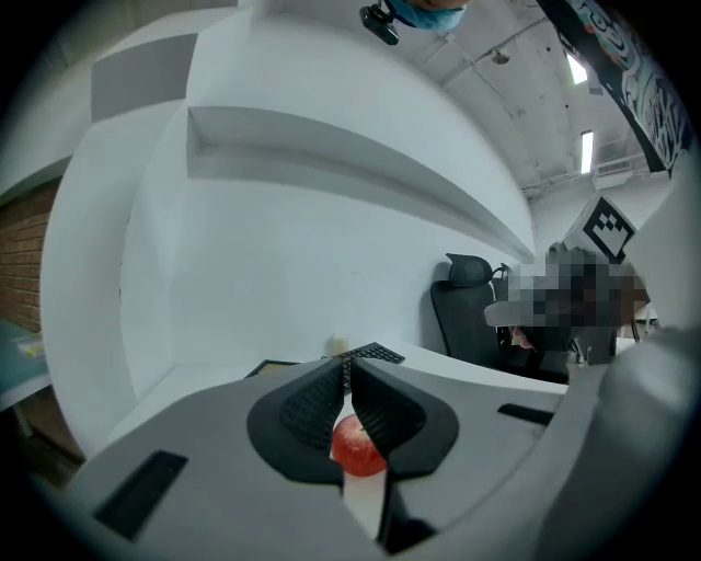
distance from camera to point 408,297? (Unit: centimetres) 71.8
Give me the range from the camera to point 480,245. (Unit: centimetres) 113.8
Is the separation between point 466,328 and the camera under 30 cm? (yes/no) No
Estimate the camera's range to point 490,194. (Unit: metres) 0.992
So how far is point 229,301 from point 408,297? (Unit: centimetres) 67.9
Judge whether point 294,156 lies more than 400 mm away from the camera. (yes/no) Yes
